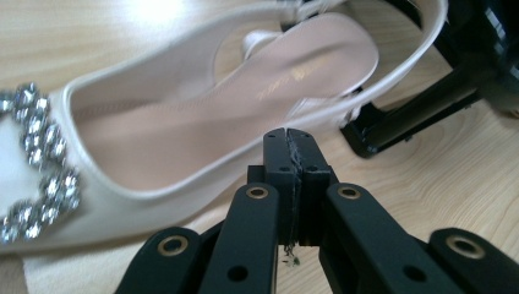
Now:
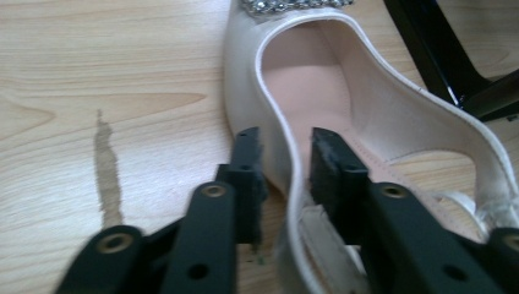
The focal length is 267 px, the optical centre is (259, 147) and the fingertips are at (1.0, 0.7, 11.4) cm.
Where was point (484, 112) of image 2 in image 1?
[384, 141]
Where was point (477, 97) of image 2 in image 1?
[376, 127]
